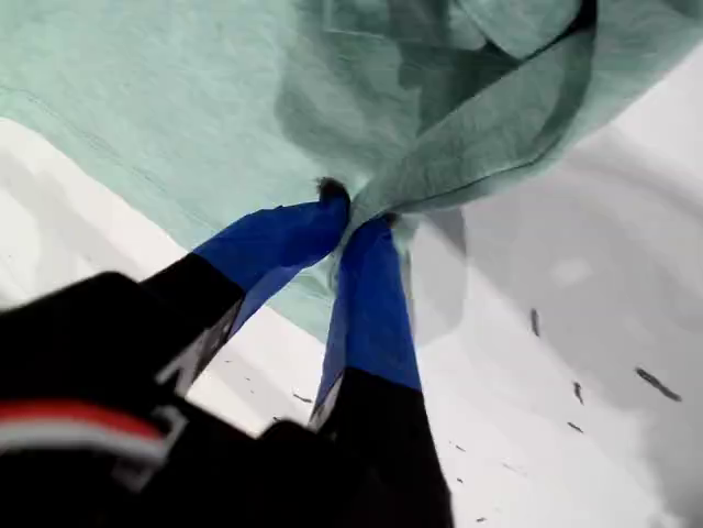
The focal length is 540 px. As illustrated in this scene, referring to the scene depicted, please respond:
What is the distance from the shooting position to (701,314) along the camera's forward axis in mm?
175

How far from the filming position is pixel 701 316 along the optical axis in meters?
0.176
